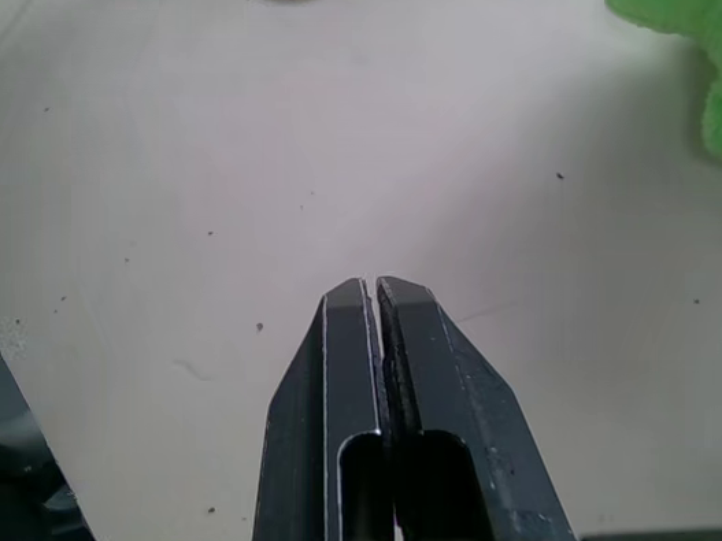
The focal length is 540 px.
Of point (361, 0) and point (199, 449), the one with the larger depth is point (361, 0).
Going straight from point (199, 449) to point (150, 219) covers 9 cm.
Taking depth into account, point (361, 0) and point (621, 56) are 10 cm apart.
